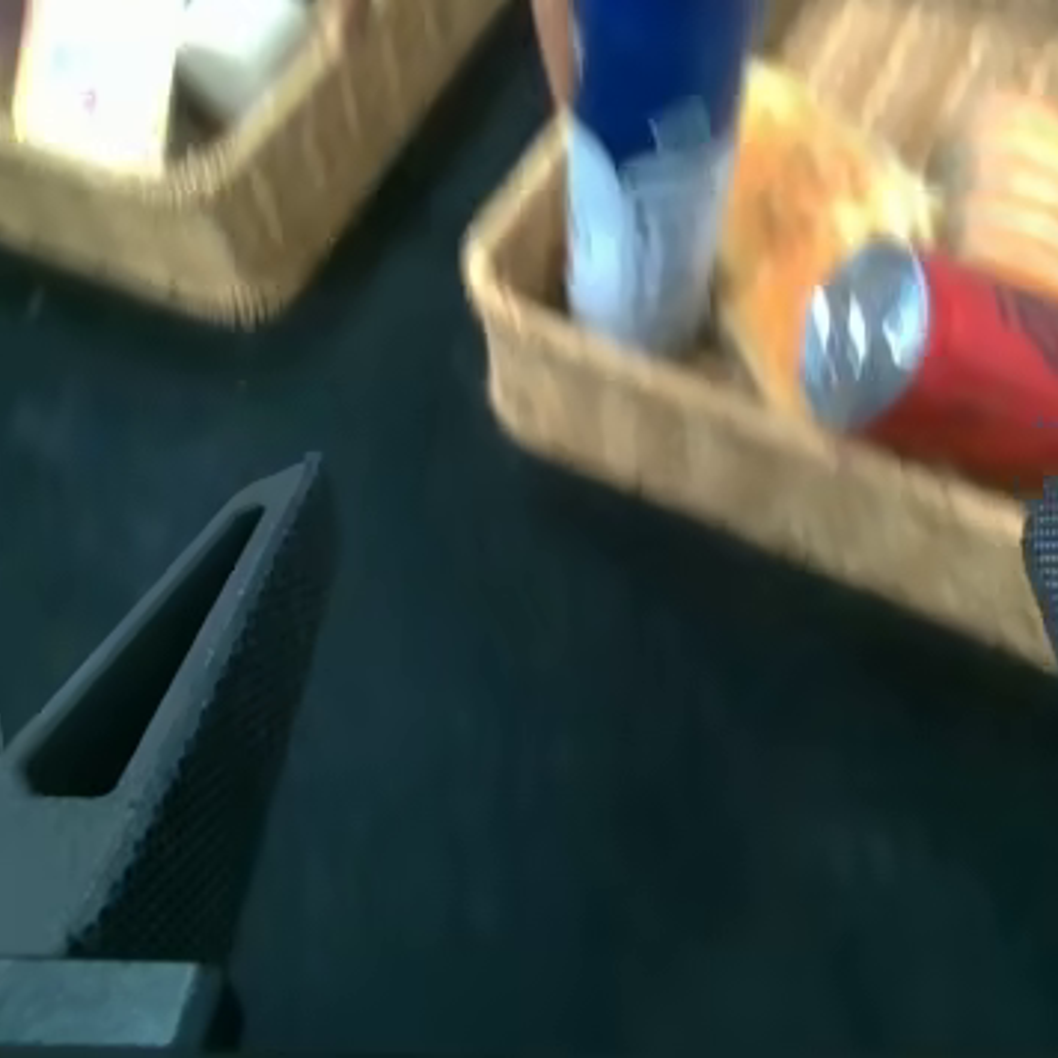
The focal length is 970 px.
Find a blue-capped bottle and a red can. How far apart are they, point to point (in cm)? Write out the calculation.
Blue-capped bottle: pixel (658, 46), depth ~ 24.2 cm
Red can: pixel (961, 370), depth ~ 24.1 cm
Difference across the image ~ 11.1 cm
Depth difference = 24.2 - 24.1 = 0.1 cm
Straight-line distance = sqrt(difference across the image**2 + depth difference**2) = sqrt(11.1**2 + 0.1**2) = 11.1 cm
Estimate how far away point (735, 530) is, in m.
0.334
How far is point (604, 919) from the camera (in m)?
0.281
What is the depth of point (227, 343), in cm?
37.5
